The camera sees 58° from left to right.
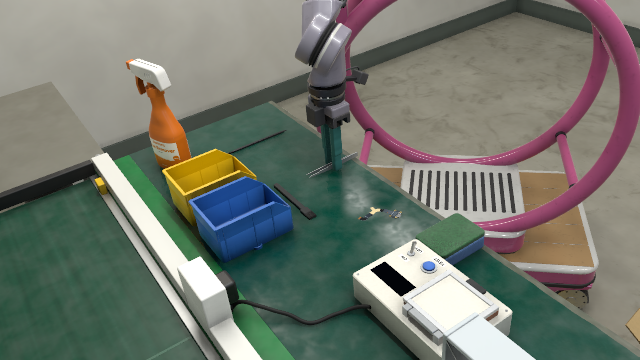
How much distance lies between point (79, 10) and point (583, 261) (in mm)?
2027

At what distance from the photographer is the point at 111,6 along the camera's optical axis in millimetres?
2360

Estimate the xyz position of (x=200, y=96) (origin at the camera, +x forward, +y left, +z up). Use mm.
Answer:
(2770, 569, 397)

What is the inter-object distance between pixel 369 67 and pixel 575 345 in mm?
2660

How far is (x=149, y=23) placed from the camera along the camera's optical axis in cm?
247.8

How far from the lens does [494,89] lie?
9.662 ft

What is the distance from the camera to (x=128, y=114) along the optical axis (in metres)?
2.605

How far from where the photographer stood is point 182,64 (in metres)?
2.646

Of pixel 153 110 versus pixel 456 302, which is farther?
pixel 153 110

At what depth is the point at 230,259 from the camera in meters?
0.950

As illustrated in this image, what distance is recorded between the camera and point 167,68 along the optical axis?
2.614 metres

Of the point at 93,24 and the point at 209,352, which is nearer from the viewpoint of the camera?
the point at 209,352

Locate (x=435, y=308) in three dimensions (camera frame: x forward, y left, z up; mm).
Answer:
(758, -150, -167)

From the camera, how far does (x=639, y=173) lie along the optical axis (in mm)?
2276

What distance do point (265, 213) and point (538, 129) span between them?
198.6cm

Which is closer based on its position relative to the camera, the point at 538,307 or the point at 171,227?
the point at 538,307

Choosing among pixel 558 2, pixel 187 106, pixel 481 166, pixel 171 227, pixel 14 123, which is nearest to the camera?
pixel 171 227

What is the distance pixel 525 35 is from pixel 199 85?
1976 mm

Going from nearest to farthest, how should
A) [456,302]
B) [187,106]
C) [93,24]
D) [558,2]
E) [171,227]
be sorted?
[456,302] → [171,227] → [93,24] → [187,106] → [558,2]

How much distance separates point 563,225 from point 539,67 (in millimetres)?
1571

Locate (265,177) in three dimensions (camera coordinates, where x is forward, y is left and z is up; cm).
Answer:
(114.3, 10.7, 0.5)

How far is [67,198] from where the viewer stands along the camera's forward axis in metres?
1.148

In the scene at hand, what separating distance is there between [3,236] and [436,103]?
2203 mm
